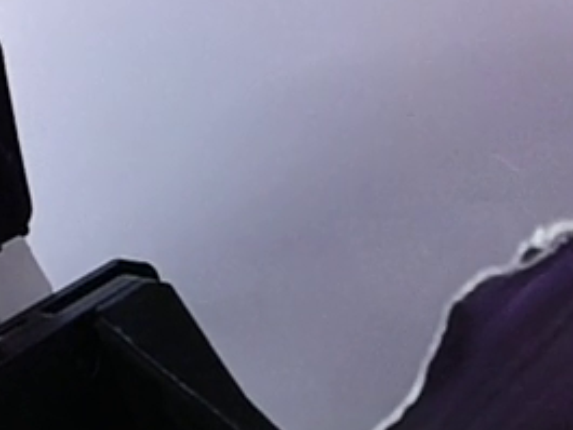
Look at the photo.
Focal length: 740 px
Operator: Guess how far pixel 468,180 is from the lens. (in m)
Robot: Along the camera's viewing axis, pixel 468,180 is 0.584m out.
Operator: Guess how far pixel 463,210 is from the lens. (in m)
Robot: The scene depth at pixel 463,210 is 0.592m.
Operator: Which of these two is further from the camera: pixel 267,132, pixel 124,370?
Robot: Between pixel 124,370 and pixel 267,132, the one that lies farther from the camera is pixel 267,132.
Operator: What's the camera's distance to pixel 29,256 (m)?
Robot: Pixel 29,256 has a depth from the camera of 0.183m.
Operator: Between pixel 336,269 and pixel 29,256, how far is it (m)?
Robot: Pixel 336,269 lies at a distance from pixel 29,256 of about 0.439m.
